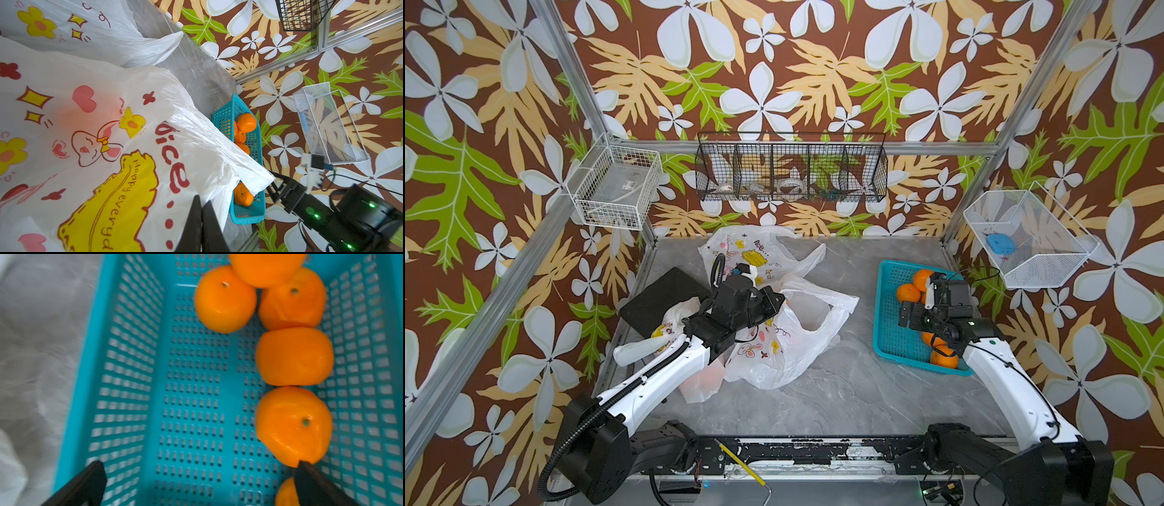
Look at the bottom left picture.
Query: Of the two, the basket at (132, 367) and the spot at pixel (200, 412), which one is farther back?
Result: spot at pixel (200, 412)
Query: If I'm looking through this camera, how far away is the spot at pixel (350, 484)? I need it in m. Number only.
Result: 0.188
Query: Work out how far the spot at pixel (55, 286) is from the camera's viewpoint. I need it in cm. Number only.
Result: 28.3
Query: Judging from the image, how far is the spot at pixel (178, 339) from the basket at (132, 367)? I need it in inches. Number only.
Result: 3.1
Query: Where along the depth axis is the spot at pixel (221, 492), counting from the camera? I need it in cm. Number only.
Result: 23.6
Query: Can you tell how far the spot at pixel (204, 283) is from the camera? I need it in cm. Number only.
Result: 21.6
